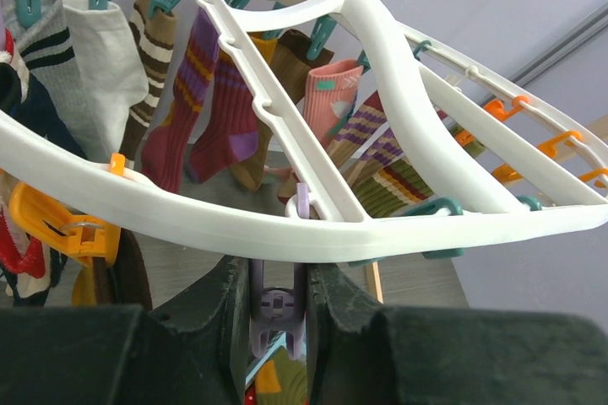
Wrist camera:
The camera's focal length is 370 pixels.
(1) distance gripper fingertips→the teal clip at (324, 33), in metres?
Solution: 0.336
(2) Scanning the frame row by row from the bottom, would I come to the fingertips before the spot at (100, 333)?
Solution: no
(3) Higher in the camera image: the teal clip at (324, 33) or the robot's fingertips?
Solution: the teal clip at (324, 33)
